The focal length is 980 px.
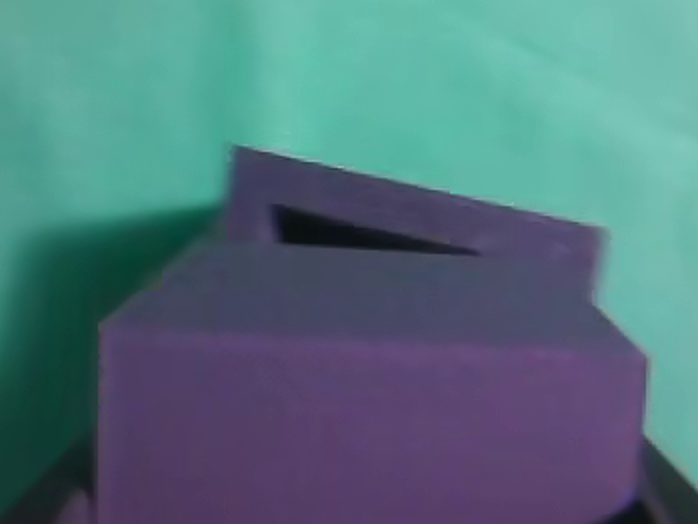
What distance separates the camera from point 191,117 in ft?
1.016

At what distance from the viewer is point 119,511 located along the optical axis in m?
0.098

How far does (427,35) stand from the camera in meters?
0.306

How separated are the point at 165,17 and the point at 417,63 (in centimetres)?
8.3

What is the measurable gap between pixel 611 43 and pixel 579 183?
4.5cm

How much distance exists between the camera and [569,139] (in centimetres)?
30.1

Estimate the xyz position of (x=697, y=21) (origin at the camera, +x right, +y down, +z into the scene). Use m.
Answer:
(0.107, -0.074, 0.299)

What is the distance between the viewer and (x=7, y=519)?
0.094 metres

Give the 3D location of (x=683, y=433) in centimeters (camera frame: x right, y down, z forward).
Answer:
(9.8, 5.0, 28.9)

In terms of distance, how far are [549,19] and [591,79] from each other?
0.91 inches

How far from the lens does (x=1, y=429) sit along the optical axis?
0.305 meters

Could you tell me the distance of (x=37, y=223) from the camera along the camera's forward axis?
312mm

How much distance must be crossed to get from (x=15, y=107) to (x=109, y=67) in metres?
0.033

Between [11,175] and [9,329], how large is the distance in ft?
0.162

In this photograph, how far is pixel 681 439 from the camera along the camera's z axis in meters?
0.289

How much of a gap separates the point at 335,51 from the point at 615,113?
0.293 ft

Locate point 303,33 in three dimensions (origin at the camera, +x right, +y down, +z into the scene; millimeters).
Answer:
(-15, -73, 310)

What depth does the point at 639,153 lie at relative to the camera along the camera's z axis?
11.76 inches
